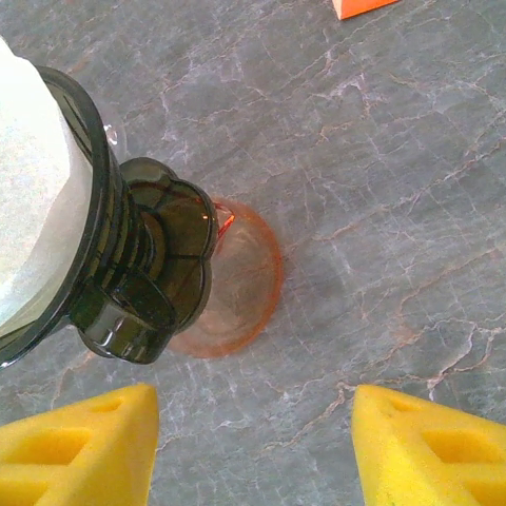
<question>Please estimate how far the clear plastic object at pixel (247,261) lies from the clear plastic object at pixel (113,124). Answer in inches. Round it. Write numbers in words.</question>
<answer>Seven inches.</answer>
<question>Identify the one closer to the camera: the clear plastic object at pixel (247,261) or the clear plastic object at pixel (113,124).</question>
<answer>The clear plastic object at pixel (247,261).</answer>
